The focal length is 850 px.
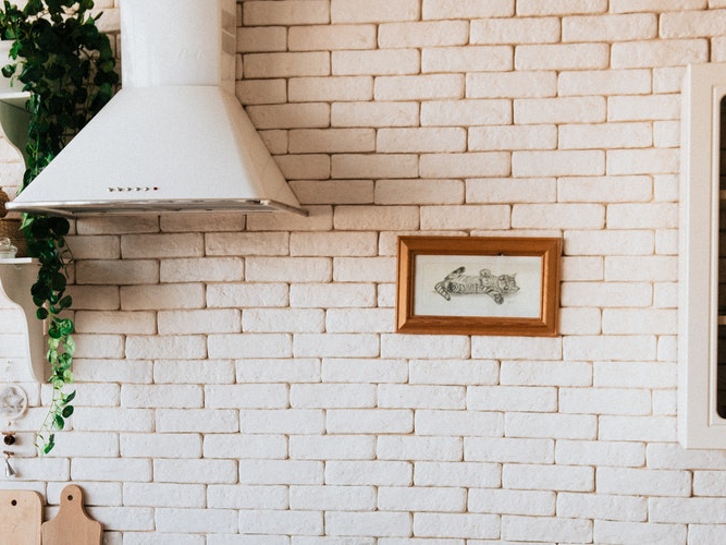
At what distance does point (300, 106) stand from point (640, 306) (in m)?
0.97

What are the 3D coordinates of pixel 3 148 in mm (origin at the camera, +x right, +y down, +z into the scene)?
(-947, -326, 2167)

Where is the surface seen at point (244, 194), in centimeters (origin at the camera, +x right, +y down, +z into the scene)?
(-24, -16, 173)

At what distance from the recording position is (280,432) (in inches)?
85.6

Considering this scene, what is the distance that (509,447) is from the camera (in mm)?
2164

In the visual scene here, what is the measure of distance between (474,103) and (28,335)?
1.25 metres

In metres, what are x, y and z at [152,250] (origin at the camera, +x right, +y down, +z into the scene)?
(-0.55, -0.06, 2.17)

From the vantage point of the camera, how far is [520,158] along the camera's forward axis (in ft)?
7.01

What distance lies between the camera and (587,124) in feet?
6.99

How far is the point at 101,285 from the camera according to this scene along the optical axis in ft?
7.12

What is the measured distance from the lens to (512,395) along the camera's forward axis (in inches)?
85.1

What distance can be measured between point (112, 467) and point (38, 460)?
0.20m

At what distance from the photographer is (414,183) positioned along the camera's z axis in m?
2.14

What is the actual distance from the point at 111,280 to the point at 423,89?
94 centimetres

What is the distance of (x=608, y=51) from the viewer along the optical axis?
6.98ft

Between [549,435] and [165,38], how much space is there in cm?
133

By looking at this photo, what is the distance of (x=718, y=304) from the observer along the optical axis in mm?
1939

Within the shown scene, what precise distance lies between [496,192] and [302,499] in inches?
36.2
